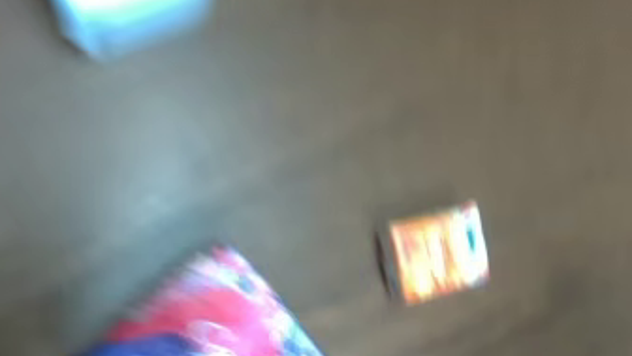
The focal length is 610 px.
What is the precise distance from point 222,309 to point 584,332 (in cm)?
31.1

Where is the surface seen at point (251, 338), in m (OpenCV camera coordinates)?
(-0.035, 0.087, 0.329)

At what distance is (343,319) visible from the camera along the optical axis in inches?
16.22

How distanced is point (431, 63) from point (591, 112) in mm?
151

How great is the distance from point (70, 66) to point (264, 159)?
130 millimetres

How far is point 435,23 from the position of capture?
45.7 cm

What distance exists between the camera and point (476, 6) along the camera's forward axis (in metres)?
0.471

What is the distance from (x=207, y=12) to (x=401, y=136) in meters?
0.157

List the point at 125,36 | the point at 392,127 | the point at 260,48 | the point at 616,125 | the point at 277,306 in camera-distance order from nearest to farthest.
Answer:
the point at 277,306 → the point at 125,36 → the point at 260,48 → the point at 392,127 → the point at 616,125

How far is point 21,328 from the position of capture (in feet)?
1.123

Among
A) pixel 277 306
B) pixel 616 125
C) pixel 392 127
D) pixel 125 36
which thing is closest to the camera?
pixel 277 306

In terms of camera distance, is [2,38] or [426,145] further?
[426,145]

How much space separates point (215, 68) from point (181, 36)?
0.094ft

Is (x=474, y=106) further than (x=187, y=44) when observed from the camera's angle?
Yes

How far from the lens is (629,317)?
0.500 meters

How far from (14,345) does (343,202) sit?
0.222 meters

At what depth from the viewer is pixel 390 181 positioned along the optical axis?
433mm

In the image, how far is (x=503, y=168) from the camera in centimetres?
46.7

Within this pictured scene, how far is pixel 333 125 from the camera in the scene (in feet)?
1.382

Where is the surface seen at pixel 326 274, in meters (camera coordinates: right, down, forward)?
(0.007, 0.065, 0.410)

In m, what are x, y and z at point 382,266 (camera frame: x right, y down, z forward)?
(0.046, 0.062, 0.425)

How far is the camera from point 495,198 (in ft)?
1.517

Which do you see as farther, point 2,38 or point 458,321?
point 458,321
